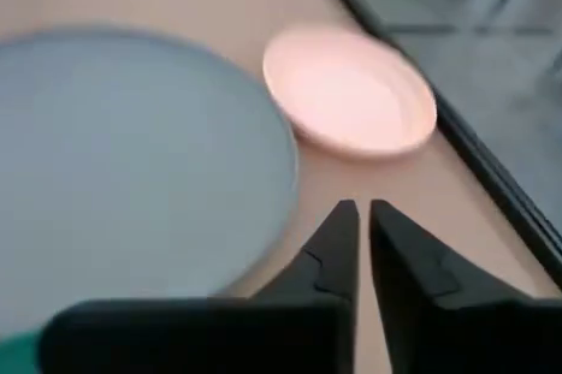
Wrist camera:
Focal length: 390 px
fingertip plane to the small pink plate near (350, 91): 32.2 centimetres
